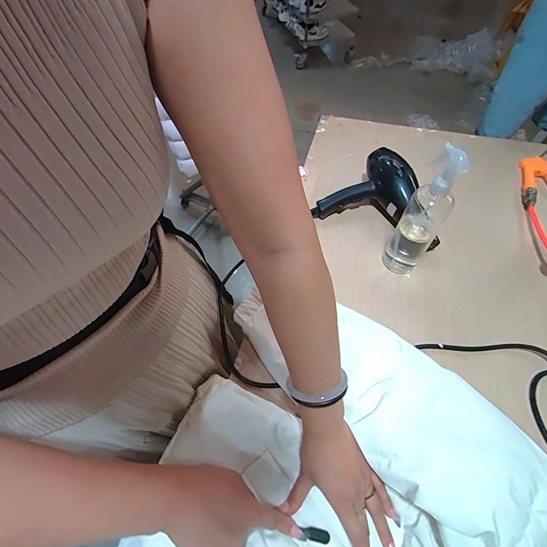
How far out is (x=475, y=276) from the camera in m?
0.59

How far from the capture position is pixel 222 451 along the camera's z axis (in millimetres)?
391

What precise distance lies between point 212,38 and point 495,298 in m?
0.62

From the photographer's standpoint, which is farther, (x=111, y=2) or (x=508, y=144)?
(x=508, y=144)

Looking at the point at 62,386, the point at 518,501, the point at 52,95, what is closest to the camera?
the point at 52,95

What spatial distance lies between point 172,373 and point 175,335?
0.06 metres

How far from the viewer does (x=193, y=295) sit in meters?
0.42

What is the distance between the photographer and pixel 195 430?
16.13 inches

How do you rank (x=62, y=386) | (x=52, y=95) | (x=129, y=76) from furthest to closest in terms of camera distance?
(x=62, y=386) > (x=129, y=76) > (x=52, y=95)

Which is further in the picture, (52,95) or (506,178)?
(506,178)

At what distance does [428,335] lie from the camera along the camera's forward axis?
506mm

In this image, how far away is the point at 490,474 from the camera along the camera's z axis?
0.32 m

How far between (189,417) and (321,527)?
0.715 ft

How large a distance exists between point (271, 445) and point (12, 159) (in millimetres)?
401

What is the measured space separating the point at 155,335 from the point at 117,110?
9.47 inches

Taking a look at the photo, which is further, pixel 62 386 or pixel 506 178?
pixel 506 178

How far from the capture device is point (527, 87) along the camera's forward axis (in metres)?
0.72

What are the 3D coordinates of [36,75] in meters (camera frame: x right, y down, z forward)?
(-0.111, -0.093, 0.138)

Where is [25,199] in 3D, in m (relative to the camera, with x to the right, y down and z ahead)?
(-0.125, -0.037, 0.149)

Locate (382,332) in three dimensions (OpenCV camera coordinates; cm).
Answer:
(17.1, 9.3, 46.4)

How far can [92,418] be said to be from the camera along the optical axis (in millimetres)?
320

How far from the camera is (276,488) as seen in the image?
1.238 feet

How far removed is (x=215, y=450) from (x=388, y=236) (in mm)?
508
